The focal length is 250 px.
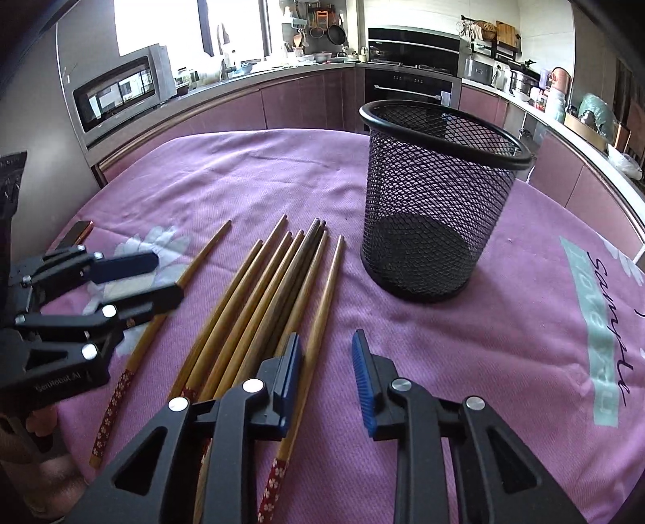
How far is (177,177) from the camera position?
0.891 feet

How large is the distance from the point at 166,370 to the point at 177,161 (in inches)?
13.35

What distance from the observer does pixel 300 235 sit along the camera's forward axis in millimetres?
178

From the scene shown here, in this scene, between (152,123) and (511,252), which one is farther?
(152,123)

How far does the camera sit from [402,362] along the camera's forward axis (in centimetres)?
11.7

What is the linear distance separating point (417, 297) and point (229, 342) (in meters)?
0.110

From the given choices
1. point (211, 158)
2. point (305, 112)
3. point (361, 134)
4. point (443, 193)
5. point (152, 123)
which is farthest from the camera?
point (361, 134)

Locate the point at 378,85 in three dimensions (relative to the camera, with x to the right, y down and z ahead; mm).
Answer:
(472, -1650, 1599)

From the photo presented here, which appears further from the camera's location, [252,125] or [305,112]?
[305,112]

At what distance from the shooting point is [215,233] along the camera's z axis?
0.620 ft

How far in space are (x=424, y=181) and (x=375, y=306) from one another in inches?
2.99

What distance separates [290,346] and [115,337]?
8.8 cm

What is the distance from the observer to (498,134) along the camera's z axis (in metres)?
0.096

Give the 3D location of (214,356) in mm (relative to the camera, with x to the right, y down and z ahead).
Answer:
(-61, 43, 123)

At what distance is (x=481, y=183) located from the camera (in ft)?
0.252

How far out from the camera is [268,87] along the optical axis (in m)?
0.808

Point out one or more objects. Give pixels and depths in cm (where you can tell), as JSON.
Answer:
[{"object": "mesh cup", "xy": [435, 202]}, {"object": "microwave", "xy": [117, 93]}, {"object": "outermost chopstick", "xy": [329, 282], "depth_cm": 15.0}]

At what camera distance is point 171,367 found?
0.392 feet
